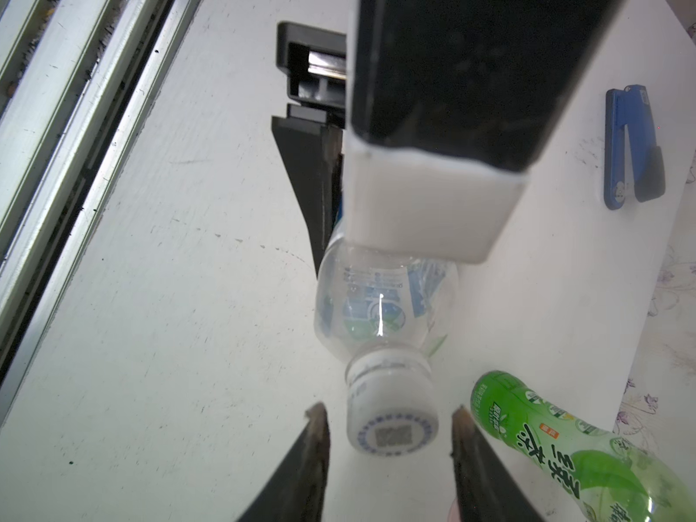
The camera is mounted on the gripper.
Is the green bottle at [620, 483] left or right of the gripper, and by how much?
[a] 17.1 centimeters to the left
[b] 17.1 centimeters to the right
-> b
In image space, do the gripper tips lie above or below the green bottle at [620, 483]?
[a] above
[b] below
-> a
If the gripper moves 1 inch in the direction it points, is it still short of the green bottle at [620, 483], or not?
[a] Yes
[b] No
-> a
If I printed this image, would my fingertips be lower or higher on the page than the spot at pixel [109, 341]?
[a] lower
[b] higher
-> a
